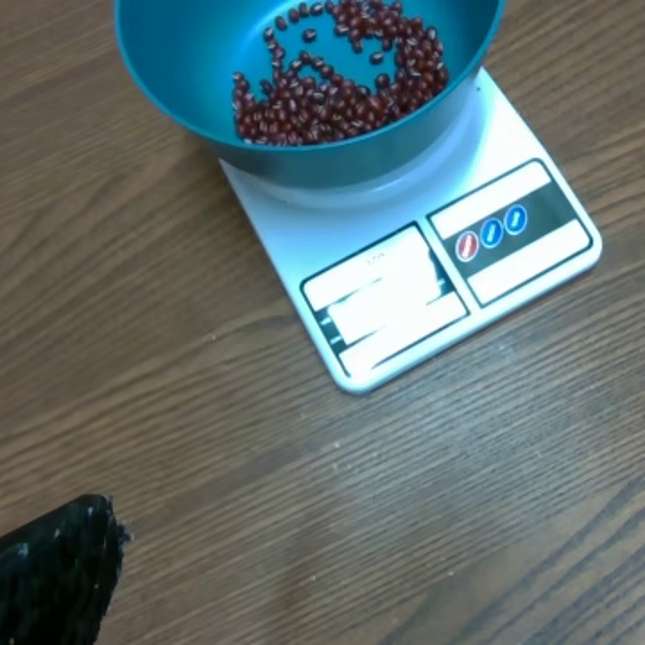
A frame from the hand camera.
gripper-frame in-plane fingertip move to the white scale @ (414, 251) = 0.6 cm to the right; 2.5 cm down
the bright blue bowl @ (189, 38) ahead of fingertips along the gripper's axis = 24.7 cm
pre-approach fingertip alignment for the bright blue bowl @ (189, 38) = 10.6 cm to the left; 7.3 cm up
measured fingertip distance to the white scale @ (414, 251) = 21.0 cm
